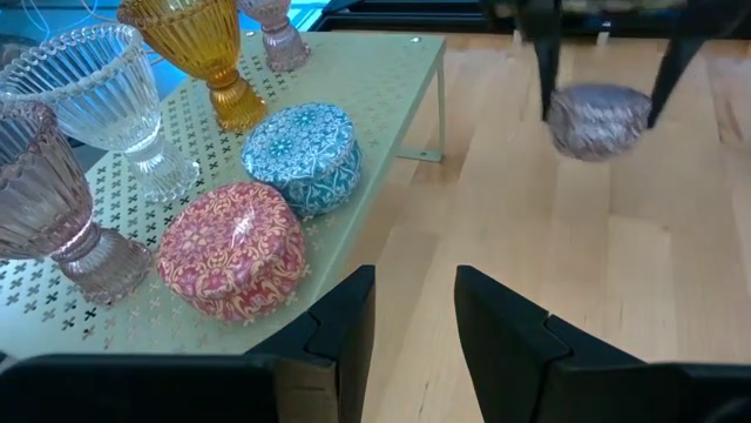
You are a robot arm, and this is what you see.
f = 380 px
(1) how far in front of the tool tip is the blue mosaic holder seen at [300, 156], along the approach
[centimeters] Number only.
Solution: 9.2
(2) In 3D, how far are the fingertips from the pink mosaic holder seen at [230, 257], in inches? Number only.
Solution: 3.5
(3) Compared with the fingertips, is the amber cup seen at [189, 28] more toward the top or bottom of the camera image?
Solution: top
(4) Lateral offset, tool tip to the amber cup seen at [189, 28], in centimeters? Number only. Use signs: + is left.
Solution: 12.2
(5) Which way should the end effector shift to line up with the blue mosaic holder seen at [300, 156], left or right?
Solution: left
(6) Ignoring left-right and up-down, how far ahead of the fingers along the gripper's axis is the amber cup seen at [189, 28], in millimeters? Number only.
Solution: 149
